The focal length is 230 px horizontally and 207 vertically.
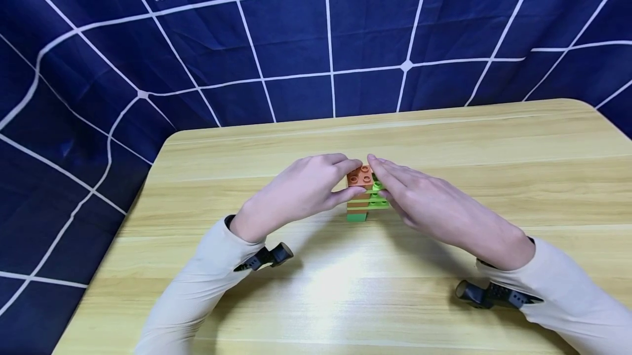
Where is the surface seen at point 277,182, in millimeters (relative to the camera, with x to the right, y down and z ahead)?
(-34, 7, 253)

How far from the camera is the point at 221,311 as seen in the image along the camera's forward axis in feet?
1.165

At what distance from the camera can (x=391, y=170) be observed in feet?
0.955

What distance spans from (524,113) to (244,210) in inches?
25.14

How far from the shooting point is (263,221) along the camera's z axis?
244mm

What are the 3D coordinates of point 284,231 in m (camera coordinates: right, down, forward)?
(-0.041, 0.106, 0.404)

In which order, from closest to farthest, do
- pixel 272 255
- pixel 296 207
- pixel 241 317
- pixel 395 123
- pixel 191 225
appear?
pixel 296 207
pixel 272 255
pixel 241 317
pixel 191 225
pixel 395 123

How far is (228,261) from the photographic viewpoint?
242 mm

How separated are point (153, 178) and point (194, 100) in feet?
0.755

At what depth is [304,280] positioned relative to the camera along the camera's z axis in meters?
0.369

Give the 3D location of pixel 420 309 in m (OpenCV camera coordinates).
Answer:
(0.158, 0.208, 0.323)

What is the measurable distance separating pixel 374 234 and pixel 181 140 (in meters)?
0.541

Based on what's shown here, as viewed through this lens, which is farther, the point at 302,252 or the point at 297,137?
the point at 297,137

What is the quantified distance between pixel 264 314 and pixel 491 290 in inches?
11.75

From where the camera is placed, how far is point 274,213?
0.798 ft

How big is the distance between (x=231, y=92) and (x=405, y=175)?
460mm

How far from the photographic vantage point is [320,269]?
1.230 ft

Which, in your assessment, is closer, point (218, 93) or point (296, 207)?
point (296, 207)

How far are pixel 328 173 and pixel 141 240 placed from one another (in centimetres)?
41.8

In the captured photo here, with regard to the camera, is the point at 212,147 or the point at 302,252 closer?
the point at 302,252

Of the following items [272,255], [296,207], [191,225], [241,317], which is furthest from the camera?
[191,225]

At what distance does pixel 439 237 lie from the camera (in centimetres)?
24.4

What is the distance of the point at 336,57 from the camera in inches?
18.73
